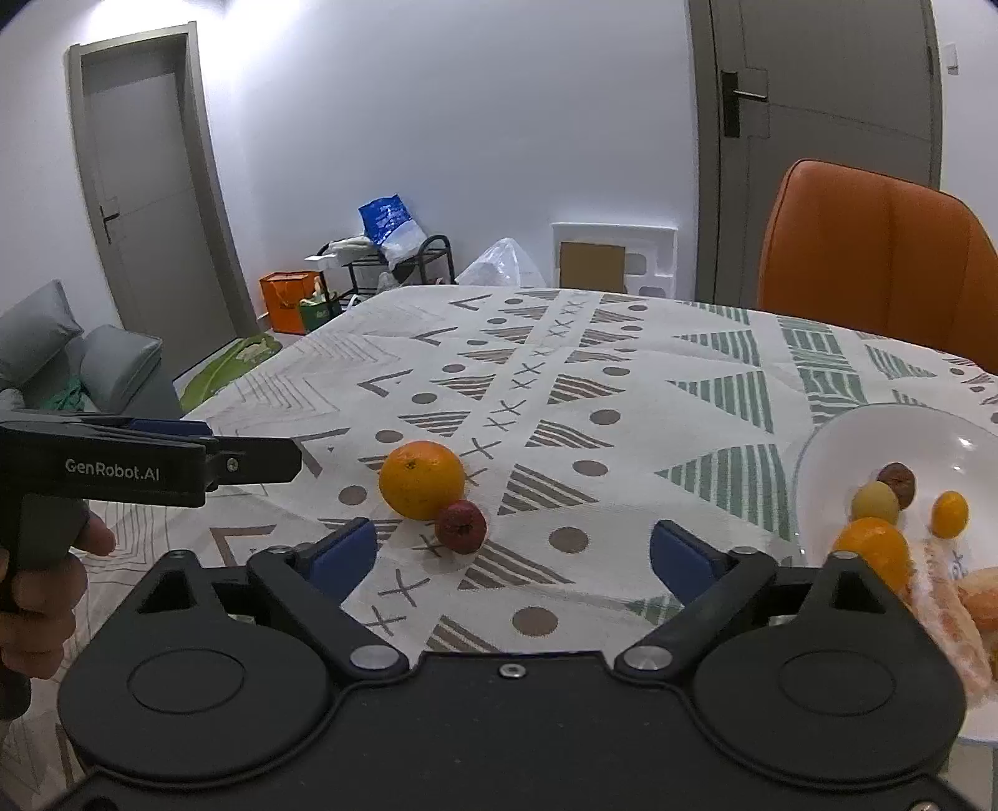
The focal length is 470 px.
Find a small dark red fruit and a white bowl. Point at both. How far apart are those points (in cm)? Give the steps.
Small dark red fruit: pixel (460, 526), depth: about 20.4 cm
White bowl: pixel (830, 456), depth: about 19.1 cm
Offset across the image: about 18.3 cm
Depth offset = 20.4 - 19.1 = 1.3 cm
Total distance = sqrt(offset across the image^2 + depth offset^2) = sqrt(18.3^2 + 1.3^2) = 18.3 cm
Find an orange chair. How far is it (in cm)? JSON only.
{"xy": [874, 275], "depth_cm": 50.5}
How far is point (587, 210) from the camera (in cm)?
154.6
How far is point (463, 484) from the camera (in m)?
0.229
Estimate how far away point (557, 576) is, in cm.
19.5
